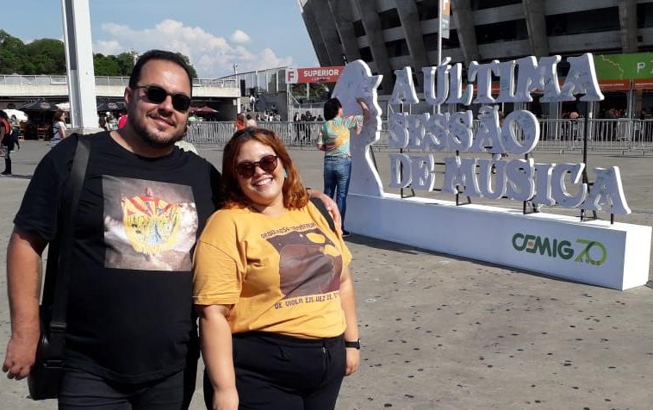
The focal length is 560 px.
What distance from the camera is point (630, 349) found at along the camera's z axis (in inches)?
172

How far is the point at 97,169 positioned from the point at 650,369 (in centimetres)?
394

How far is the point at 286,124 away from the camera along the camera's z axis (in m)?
27.6

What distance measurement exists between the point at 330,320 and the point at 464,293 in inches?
150

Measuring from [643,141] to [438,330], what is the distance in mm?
20527

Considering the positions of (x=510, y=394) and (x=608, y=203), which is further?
(x=608, y=203)

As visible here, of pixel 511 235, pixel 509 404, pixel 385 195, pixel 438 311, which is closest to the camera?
pixel 509 404

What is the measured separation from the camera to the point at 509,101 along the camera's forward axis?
6.82 metres

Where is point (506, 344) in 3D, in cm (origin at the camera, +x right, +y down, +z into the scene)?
(144, 112, 451)

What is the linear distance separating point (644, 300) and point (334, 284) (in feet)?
14.7

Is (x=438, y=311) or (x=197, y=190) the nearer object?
(x=197, y=190)

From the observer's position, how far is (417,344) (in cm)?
452

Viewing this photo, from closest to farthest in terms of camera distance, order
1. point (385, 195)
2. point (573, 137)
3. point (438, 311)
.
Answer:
point (438, 311), point (385, 195), point (573, 137)

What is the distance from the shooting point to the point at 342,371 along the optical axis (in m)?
2.31

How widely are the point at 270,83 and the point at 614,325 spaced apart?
45859 mm

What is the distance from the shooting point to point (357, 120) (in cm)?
801

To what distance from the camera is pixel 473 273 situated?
6465 millimetres

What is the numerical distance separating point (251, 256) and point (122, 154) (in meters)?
0.63

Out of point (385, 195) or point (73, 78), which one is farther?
point (73, 78)

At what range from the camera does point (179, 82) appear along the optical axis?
2.20 metres

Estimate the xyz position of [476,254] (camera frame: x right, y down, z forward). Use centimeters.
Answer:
(189, 62, 708)

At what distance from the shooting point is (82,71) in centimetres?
1281

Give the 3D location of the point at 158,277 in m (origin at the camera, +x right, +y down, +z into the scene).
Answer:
(-0.62, 0.27, 2.07)
